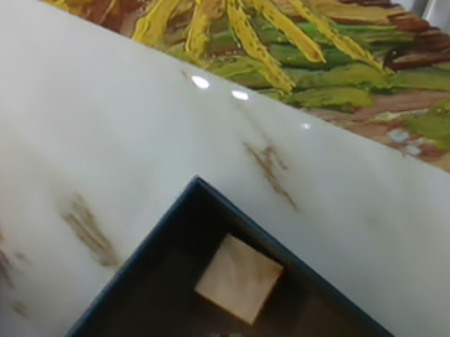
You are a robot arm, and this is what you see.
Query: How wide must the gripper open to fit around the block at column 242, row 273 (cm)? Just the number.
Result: 2.9
